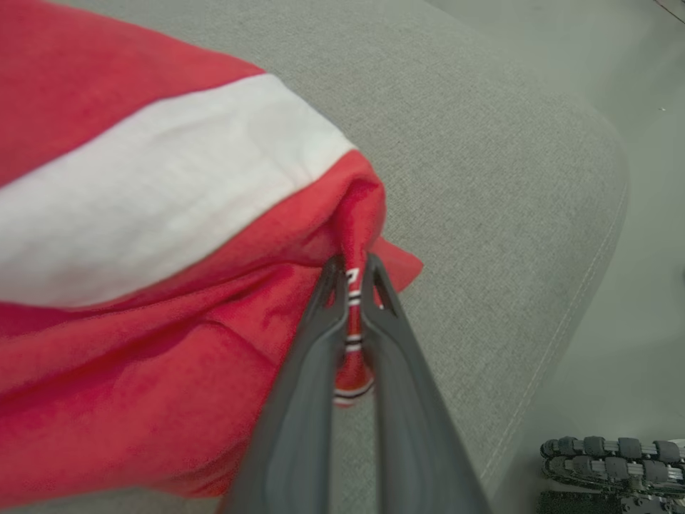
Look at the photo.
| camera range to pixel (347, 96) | 24.1 centimetres. |
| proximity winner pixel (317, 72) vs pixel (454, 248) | Pixel (454, 248). |
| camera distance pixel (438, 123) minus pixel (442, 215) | 3.8 centimetres. |
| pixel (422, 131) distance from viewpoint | 24.1 centimetres. |
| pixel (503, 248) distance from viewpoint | 21.6 centimetres. |
